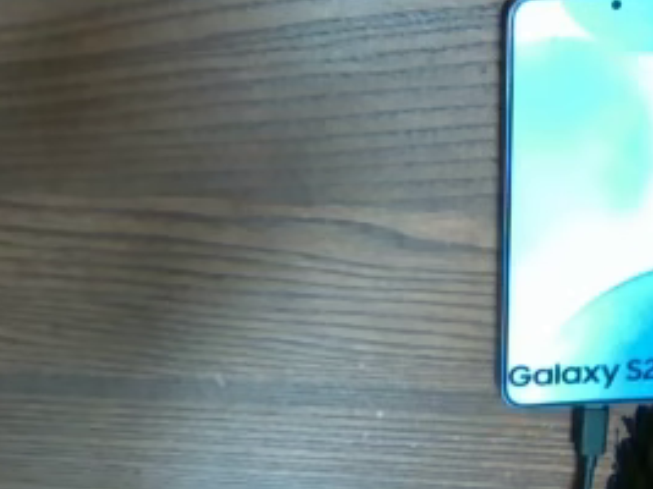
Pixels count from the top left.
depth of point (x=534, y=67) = 28.3 centimeters
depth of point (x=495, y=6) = 28.4 centimeters
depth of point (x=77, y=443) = 31.7 centimeters
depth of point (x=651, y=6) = 28.0 centimeters
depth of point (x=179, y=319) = 30.5 centimeters
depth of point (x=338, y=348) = 31.6 centimeters
